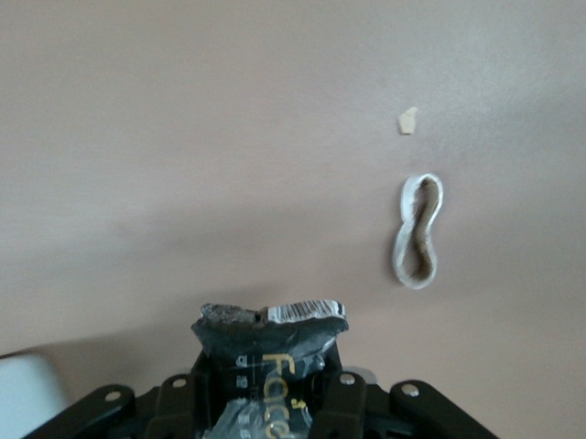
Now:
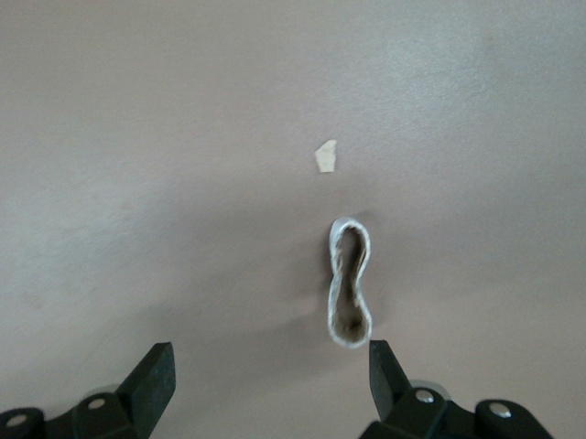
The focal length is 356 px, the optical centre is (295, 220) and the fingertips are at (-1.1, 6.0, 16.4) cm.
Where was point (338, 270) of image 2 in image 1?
[412, 217]
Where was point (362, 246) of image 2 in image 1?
[434, 197]
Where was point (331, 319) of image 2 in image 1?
[401, 260]
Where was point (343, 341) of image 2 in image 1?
[409, 282]
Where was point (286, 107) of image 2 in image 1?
[378, 76]
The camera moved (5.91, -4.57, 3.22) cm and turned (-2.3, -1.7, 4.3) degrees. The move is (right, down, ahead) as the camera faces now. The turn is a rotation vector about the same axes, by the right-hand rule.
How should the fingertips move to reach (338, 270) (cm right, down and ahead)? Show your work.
Same point in image 1: (412, 217)
Lens distortion: small
Corrected for the turn = (412, 217) rotated by (2.3, 1.7, -4.3) degrees = (423, 193)
Parallax in x = 423 - 338 = 85 px
Pixels from centre = 423 - 295 = 128 px
Depth = (focal length * move right - pixels from centre * move ahead) / parallax = (356 * 5.91 - 128 * 3.22) / 85 = (2103.96 - 412.16) / 85 = 1691.8 / 85 = 19.9 cm
Right of the camera = (x - centre x) * depth / focal length = (338 - 295) * 19.9 / 356 = 2.4 cm
Down from the camera = (y - centre y) * depth / focal length = (270 - 220) * 19.9 / 356 = 2.8 cm
From the fingertips = (right, down, depth) - fingertips = (2.4, 2.8, 19.9) - (-1.1, 6.0, 16.4) = (3.5, -3.2, 3.5) cm
If I closed now, would that point be between the fingertips? no
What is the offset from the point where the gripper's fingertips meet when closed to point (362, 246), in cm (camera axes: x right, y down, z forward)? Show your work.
Same point in image 1: (434, 197)
Lens distortion: small
Corrected for the turn = (434, 197) rotated by (2.3, 1.7, -4.3) degrees = (444, 171)
Parallax in x = 444 - 362 = 82 px
Pixels from centre = 444 - 295 = 149 px
Depth = (focal length * move right - pixels from centre * move ahead) / parallax = (356 * 5.91 - 149 * 3.22) / 82 = (2103.96 - 479.78) / 82 = 1624.18 / 82 = 19.8 cm
Right of the camera = (x - centre x) * depth / focal length = (362 - 295) * 19.8 / 356 = 3.7 cm
Down from the camera = (y - centre y) * depth / focal length = (246 - 220) * 19.8 / 356 = 1.4 cm
From the fingertips = (right, down, depth) - fingertips = (3.7, 1.4, 19.8) - (-1.1, 6.0, 16.4) = (4.8, -4.6, 3.4) cm
If I closed now, would that point be between the fingertips? no
